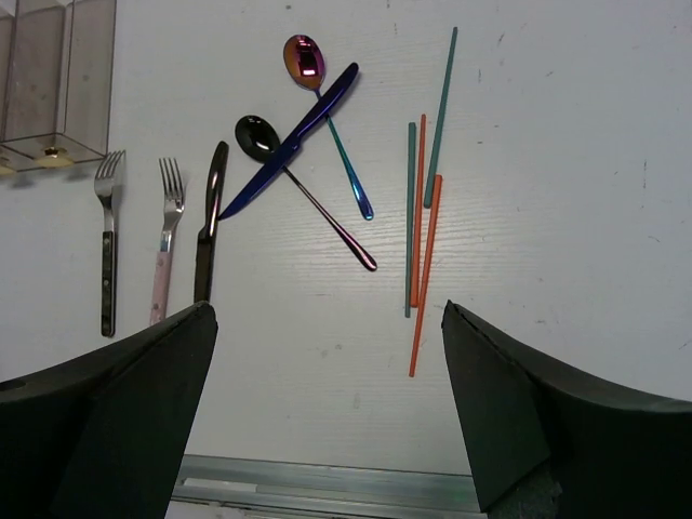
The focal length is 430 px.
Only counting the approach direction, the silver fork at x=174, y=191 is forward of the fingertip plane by 27.1 centimeters.
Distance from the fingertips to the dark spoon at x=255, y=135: 33.0 centimeters.
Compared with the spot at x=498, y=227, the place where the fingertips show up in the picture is lower.
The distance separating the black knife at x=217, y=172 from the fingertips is 34.8 centimeters.
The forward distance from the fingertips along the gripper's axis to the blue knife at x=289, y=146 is 28.6 centimeters.
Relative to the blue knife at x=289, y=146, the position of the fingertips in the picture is lower.
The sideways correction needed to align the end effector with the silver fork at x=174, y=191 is 18.3 centimeters left.
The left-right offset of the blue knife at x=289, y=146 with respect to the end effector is 5.4 centimeters left.
